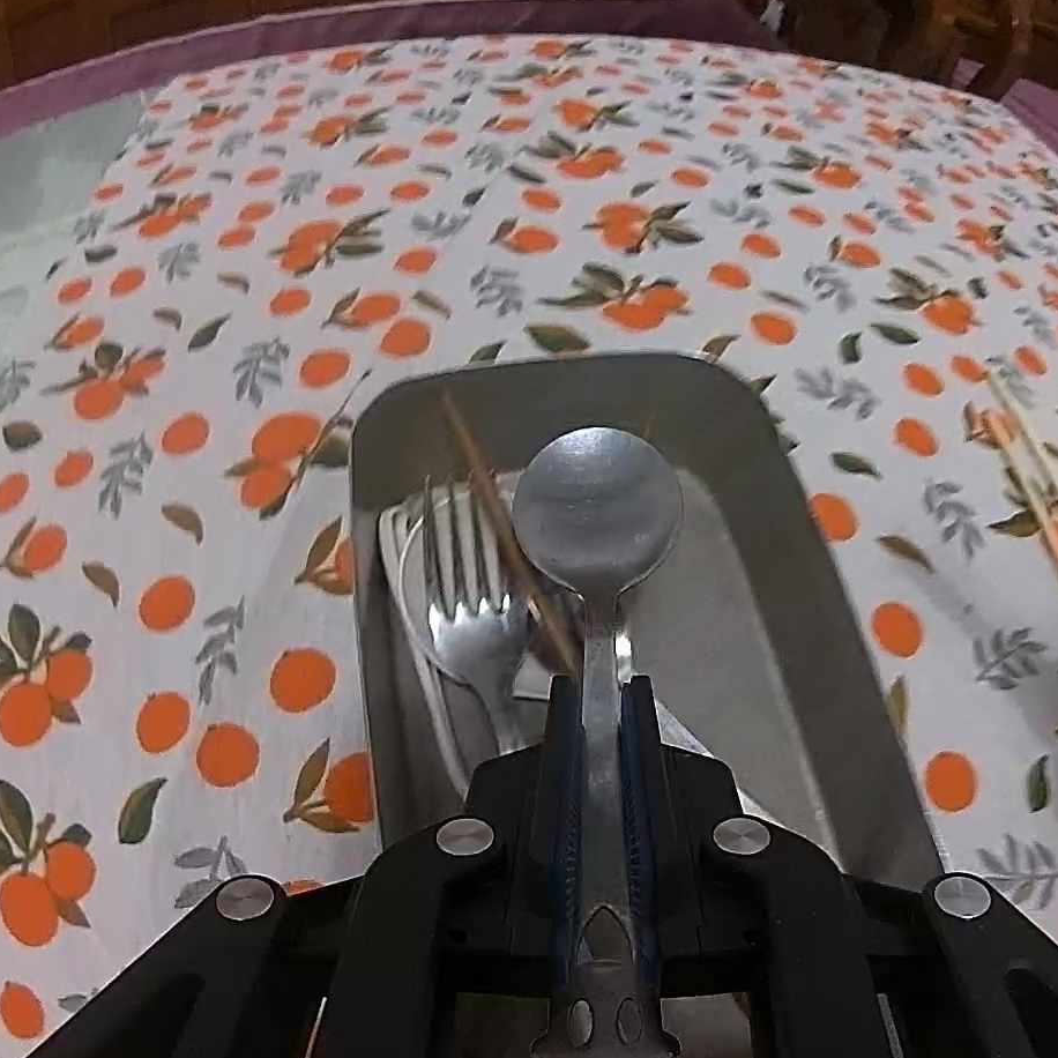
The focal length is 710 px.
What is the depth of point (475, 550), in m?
0.200
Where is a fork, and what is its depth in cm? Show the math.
Position in the image: (477, 634)
Edges: (428, 617), (527, 612)
Size in pixels = sqrt((527 - 428)**2 + (617 - 612)**2) = 99 px
Real size ~ 2.8 cm
Distance = focal length * real size / size in pixels = 710 * 2.8 / 99 = 20.1 cm
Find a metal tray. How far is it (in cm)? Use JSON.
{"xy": [747, 634], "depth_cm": 22.6}
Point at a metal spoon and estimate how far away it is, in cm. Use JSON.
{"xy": [600, 499], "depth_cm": 16.4}
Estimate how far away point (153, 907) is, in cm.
15.4
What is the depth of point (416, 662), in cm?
19.4
